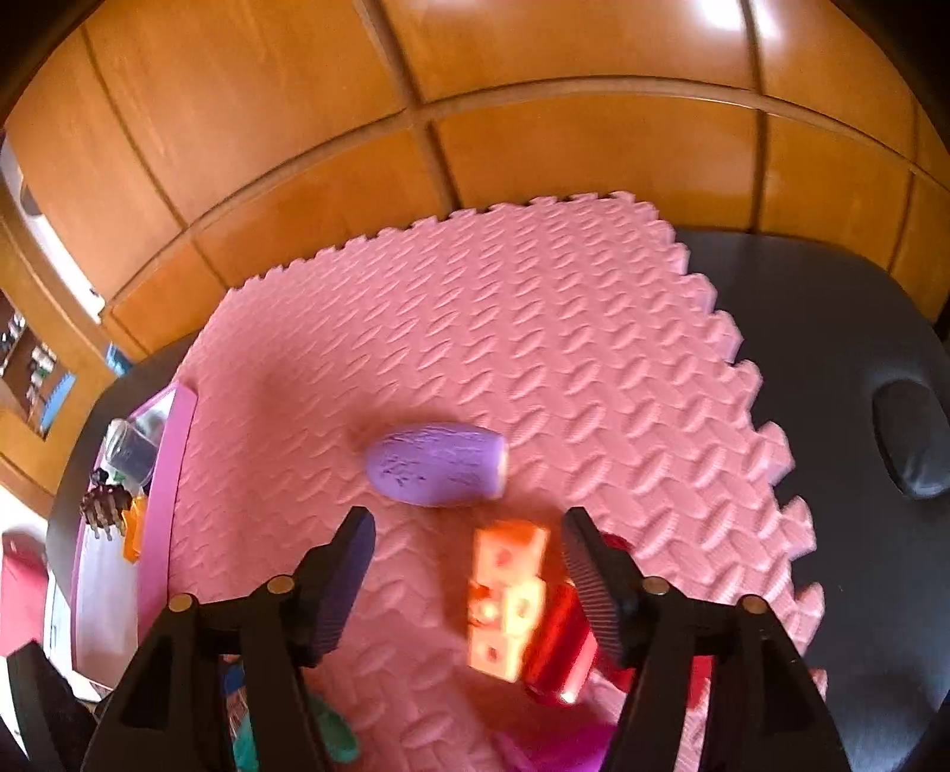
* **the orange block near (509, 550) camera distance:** 12 cm
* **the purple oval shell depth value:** 16 cm
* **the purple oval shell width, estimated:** 4 cm
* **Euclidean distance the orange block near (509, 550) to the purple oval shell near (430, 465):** 6 cm
